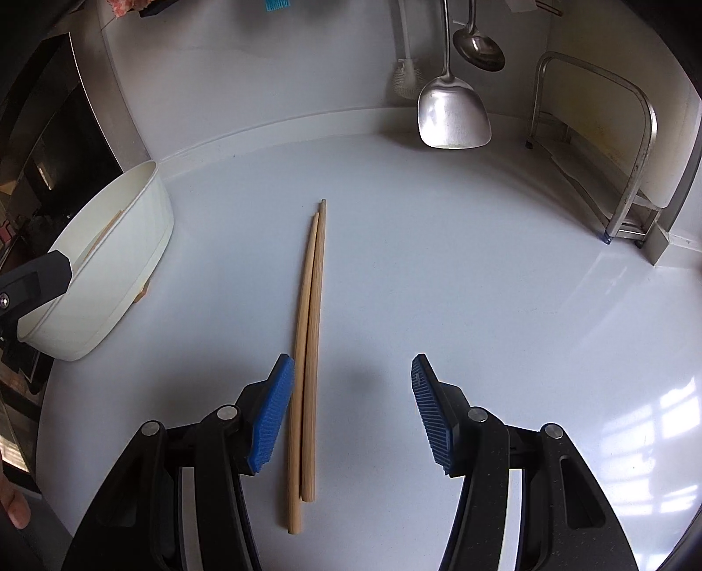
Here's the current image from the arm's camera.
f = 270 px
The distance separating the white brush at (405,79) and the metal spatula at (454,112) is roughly 9.1 cm.
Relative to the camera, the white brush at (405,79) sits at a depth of 26.7 cm.
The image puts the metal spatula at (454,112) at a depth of 24.5 cm.
